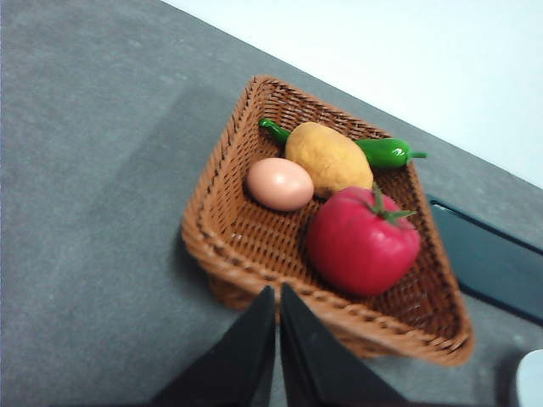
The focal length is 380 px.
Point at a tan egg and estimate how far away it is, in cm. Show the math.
Pixel: (280, 183)
Edges: (248, 169), (310, 200)
Apparent size = √((310 - 248)² + (200 - 169)²) = 69 px
True size ≈ 5.9 cm
Depth = focal length · true size / apparent size = 380 · 5.9 / 69 = 32.5 cm
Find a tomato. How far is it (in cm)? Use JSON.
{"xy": [364, 242], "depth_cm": 25.7}
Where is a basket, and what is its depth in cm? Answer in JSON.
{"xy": [222, 246], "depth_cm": 20.6}
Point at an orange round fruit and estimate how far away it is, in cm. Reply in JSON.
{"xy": [328, 158], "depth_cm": 34.5}
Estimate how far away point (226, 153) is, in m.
0.275
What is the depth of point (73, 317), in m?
0.208
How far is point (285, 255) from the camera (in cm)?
30.2
